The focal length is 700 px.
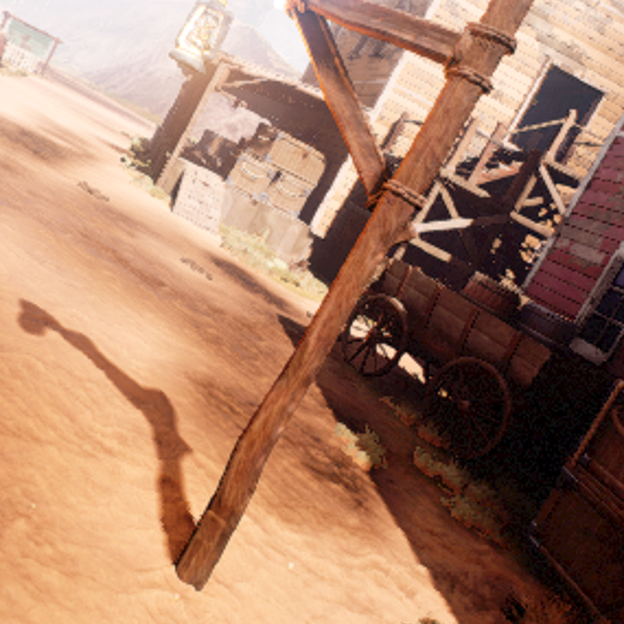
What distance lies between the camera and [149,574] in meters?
3.72

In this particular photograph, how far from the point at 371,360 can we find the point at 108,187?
6022 millimetres

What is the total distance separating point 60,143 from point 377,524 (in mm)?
12764

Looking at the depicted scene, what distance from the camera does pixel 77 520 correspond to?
3.76 metres

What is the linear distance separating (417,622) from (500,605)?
4.96 feet

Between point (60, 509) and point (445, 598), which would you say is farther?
point (445, 598)

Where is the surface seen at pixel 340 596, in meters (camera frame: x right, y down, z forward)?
(0.10, 1.63, 4.73)

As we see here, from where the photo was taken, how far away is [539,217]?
1831 cm

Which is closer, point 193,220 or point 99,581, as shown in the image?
point 99,581

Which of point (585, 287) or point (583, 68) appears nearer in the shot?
point (585, 287)

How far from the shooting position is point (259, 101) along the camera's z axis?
94.0ft

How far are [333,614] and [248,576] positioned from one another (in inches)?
21.6

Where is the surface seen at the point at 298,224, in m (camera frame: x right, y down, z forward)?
(-0.37, -2.22, 17.58)

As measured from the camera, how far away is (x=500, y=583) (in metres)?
6.47

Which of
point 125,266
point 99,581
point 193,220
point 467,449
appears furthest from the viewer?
point 193,220

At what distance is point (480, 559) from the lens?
6.63 meters

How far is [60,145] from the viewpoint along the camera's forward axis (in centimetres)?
1538

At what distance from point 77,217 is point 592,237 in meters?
7.90

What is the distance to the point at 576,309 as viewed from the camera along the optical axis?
11640 mm

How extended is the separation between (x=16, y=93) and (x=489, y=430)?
1768 cm

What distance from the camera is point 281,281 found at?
1425 centimetres

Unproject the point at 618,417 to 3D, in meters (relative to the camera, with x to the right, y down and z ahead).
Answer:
(2.59, 0.82, 7.23)

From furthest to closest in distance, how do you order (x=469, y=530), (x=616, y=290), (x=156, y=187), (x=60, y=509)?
(x=156, y=187), (x=616, y=290), (x=469, y=530), (x=60, y=509)
